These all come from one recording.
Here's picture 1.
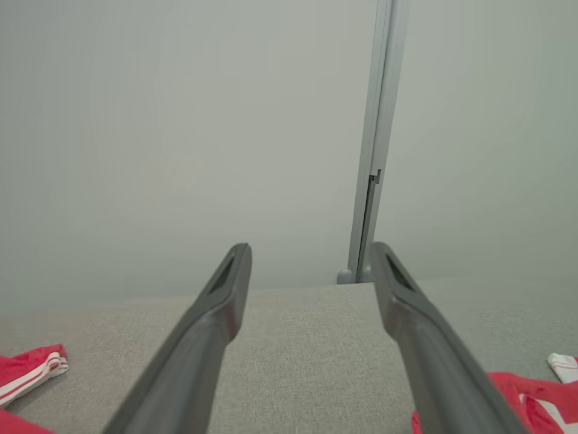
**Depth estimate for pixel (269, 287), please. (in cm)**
75.9

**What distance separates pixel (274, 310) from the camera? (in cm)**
40.4

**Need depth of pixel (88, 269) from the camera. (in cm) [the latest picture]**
67.5

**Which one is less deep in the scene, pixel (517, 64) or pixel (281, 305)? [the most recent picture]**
pixel (281, 305)

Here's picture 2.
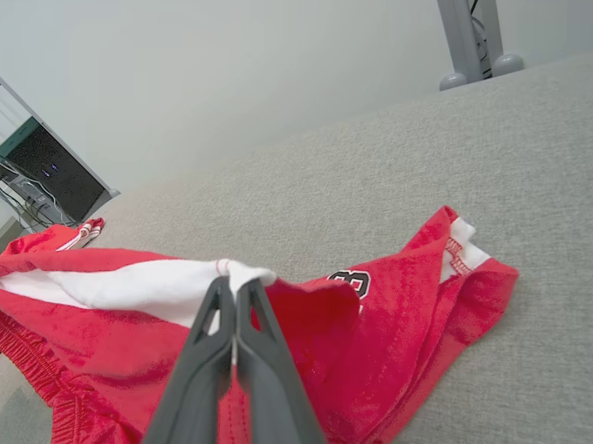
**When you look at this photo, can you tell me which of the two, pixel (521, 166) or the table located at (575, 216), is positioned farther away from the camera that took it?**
pixel (521, 166)

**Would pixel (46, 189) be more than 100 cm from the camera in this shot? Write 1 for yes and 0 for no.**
1

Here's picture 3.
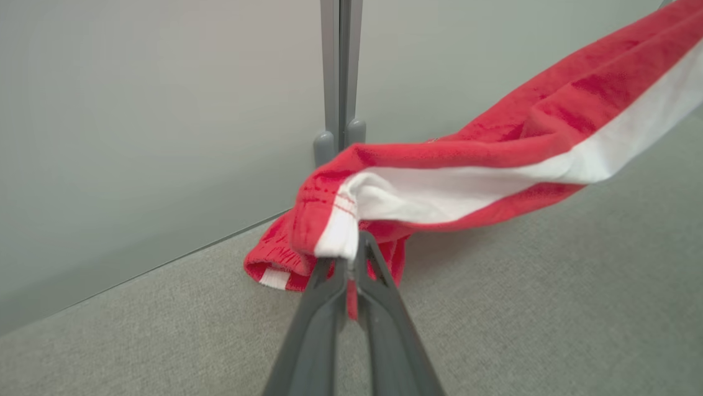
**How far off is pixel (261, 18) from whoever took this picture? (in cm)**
37.0

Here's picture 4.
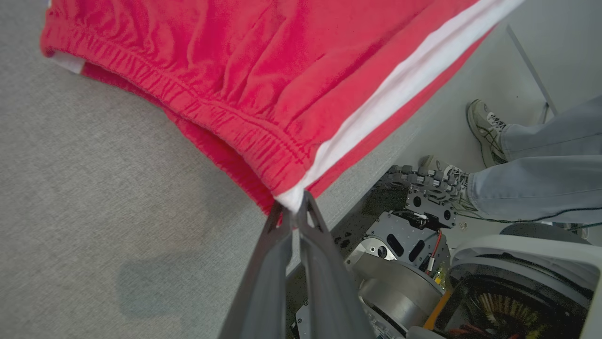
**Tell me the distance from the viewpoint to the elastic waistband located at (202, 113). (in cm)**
13.8

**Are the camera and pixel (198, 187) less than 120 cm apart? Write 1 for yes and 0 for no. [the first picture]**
1

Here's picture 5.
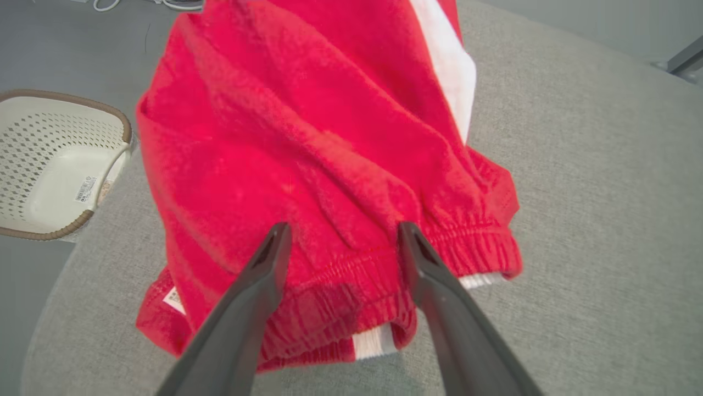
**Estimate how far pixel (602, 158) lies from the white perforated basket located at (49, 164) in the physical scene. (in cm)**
91.2

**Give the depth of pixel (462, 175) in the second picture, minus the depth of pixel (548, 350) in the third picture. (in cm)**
6.9

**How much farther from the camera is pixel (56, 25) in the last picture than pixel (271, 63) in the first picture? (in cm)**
20.0

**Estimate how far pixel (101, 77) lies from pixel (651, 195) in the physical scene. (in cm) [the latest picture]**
107.4

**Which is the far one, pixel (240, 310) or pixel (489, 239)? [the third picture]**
pixel (489, 239)

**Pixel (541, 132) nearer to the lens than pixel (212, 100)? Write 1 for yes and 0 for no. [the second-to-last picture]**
0

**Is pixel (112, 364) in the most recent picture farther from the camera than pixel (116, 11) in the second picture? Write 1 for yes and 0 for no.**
0

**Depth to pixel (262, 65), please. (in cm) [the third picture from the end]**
41.3

